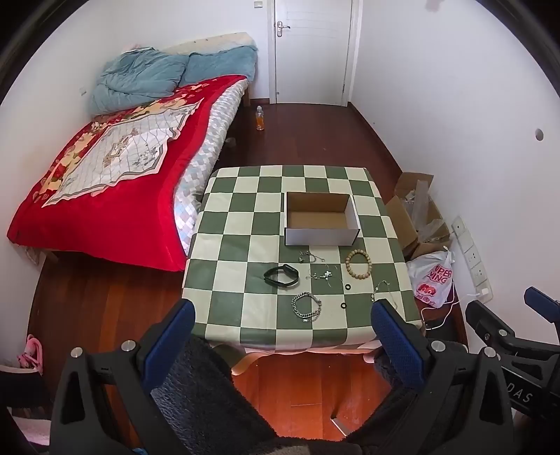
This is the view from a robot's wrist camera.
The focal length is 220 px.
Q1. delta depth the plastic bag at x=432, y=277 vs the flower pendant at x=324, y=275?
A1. It's 0.27 m deeper.

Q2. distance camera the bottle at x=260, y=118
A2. 1.70 m or so.

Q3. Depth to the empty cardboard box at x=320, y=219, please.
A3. Maybe 0.60 m.

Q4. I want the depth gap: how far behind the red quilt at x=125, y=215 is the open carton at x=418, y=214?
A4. Just about 0.43 m.

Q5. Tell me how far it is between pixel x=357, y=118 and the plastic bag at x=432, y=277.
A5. roughly 1.95 m

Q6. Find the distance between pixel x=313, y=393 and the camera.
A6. I'd estimate 0.67 m.

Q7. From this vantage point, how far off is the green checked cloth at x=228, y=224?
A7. Roughly 0.59 m from the viewpoint.

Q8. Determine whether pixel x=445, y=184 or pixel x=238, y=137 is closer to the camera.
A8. Looks like pixel x=445, y=184.

